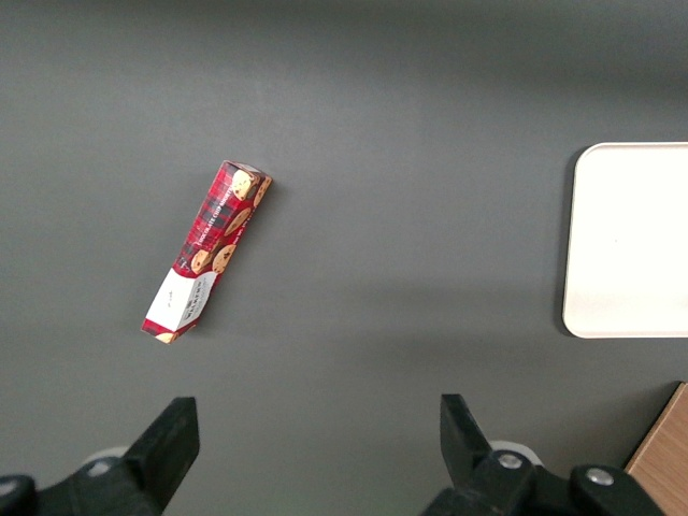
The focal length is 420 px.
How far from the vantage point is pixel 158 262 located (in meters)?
0.539

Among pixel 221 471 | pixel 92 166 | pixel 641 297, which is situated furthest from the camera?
pixel 221 471

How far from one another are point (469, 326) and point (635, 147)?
310mm

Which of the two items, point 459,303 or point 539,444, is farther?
point 539,444

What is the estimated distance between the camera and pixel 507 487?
0.289 ft

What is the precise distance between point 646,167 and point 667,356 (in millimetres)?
268

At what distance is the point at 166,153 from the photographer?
0.514m

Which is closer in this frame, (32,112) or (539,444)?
(32,112)

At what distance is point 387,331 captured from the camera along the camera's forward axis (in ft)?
1.853

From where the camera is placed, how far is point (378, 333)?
0.565 meters

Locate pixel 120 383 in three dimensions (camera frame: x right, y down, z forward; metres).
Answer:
(-0.311, 0.165, 0.571)

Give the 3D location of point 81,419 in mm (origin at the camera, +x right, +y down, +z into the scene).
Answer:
(-373, 219, 581)

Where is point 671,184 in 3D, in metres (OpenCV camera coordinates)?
(0.422, -0.103, 0.540)

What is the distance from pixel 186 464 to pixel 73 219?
0.508 metres

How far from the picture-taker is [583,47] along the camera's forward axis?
1.658 ft

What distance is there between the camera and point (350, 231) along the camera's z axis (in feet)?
1.771

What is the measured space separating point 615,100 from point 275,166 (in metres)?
0.434

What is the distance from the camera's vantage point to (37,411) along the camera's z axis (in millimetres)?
575

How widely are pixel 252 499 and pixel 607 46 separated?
77.7cm

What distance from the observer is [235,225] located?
1.580 feet

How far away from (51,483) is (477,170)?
2.486 feet

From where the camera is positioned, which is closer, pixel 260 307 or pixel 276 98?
pixel 276 98

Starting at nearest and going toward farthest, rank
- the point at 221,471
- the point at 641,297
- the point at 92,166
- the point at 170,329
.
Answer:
the point at 170,329
the point at 92,166
the point at 641,297
the point at 221,471
